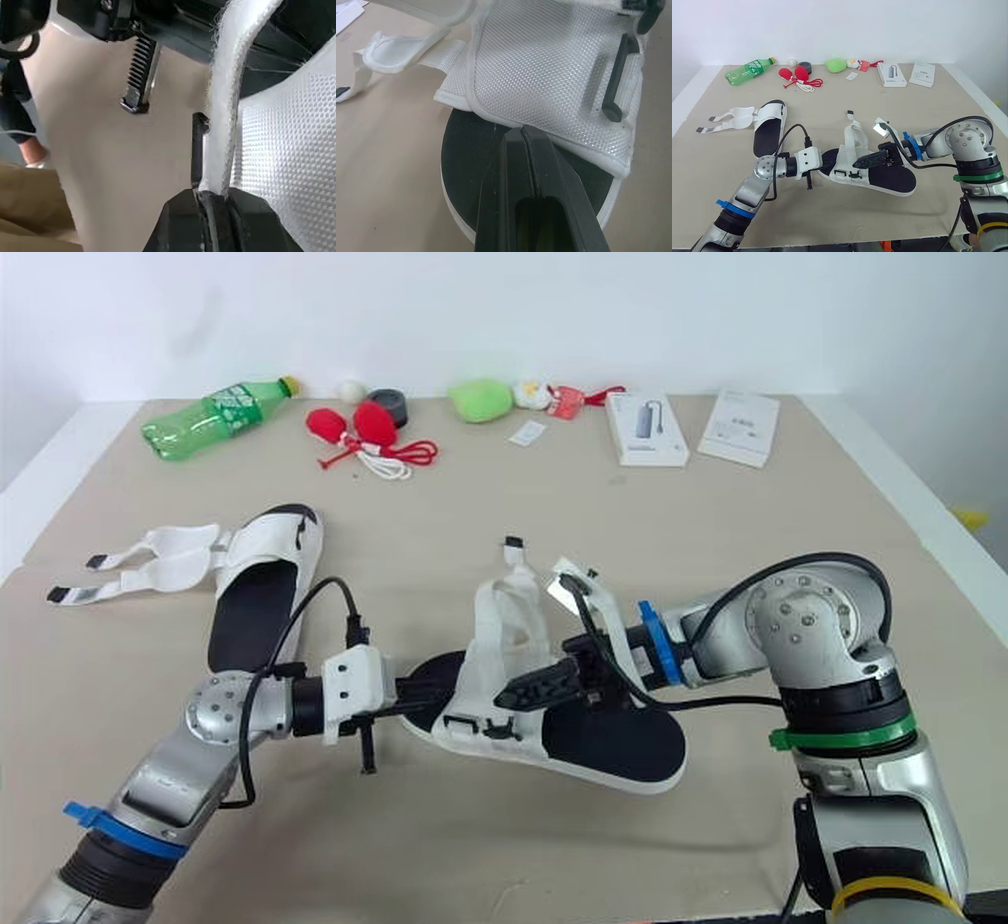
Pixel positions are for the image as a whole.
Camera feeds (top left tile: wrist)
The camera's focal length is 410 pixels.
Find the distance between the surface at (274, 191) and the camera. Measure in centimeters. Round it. 12 cm
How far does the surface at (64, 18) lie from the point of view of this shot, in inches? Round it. 7 in
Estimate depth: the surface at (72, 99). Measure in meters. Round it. 0.33 m
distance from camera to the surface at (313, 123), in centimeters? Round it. 12 cm
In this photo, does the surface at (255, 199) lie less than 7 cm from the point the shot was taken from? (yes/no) no
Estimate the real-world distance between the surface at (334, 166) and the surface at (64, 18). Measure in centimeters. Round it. 12 cm
